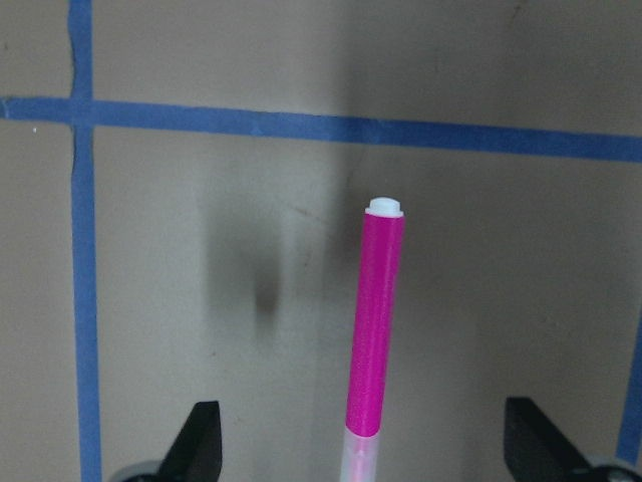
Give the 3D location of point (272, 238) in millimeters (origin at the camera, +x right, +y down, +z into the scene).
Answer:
(-20, -2, 179)

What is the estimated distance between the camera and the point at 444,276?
18.1 cm

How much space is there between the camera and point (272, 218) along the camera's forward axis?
0.178m

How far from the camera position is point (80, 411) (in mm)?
198

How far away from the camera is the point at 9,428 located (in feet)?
0.661

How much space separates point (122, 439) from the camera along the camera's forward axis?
0.651 ft

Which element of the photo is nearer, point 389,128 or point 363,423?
point 389,128

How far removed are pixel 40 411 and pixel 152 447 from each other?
0.168ft

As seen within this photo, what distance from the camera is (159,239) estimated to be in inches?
7.22

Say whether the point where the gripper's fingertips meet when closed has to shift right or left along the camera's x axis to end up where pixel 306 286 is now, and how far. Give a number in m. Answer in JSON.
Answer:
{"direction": "left", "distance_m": 0.019}

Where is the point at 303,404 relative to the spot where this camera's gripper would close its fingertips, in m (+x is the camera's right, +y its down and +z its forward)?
(-0.021, 0.010, 0.034)

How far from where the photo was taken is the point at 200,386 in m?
0.195

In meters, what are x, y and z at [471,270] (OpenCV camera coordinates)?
(0.058, 0.011, 0.181)

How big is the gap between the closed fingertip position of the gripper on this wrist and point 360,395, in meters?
0.030

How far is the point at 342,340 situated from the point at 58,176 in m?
0.129

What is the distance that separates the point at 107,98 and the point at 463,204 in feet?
0.456

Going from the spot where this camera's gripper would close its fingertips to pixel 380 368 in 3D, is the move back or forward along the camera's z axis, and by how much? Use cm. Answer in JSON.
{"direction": "forward", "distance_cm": 2.7}

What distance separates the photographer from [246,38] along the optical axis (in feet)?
0.548

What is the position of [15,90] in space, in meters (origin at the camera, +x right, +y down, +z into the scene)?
(-0.116, -0.057, 0.175)

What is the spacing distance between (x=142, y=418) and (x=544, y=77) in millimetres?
207

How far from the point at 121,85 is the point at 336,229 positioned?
3.78 inches

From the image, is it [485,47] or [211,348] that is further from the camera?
[211,348]

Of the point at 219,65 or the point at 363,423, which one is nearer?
the point at 219,65

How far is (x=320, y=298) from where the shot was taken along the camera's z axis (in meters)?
0.185

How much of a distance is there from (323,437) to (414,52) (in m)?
0.156
